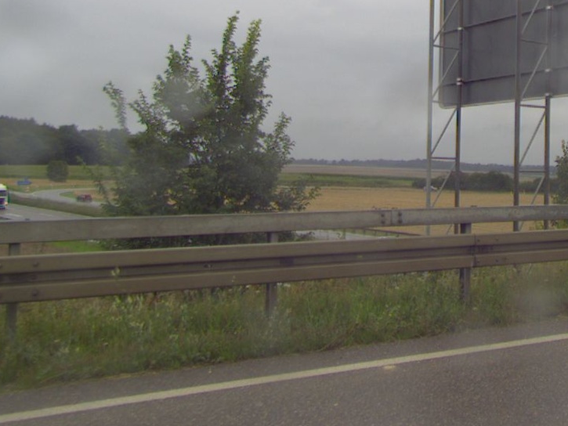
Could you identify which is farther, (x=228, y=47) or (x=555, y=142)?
(x=555, y=142)

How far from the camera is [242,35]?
49.1 feet

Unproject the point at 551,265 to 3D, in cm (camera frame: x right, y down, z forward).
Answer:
(283, 54, 794)

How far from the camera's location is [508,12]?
8.75 meters

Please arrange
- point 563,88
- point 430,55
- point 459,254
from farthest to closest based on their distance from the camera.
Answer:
1. point 430,55
2. point 563,88
3. point 459,254

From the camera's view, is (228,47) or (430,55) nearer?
(430,55)

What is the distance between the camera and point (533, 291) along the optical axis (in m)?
7.42

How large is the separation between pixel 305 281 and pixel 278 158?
7590 millimetres

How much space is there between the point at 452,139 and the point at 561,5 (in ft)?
8.43

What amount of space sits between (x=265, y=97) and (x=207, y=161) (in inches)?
62.8

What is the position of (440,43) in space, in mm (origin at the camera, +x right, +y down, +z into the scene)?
(2280, -2383, 10985)

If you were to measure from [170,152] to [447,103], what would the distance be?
5732 mm

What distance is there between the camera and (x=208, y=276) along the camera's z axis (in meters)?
6.04

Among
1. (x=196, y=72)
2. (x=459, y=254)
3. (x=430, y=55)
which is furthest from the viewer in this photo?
(x=196, y=72)

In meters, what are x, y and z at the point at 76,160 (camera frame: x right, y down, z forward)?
(-3.58, -0.92, 14.14)

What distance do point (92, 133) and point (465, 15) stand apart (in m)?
8.57

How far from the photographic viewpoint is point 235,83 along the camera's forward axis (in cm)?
1496

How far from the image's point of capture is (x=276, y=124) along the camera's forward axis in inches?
657

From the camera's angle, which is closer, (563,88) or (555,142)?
(563,88)

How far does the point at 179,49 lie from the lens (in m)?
15.1

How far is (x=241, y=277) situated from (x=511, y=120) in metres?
4.24

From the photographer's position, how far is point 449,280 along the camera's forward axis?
7406 millimetres

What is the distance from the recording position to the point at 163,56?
14969mm
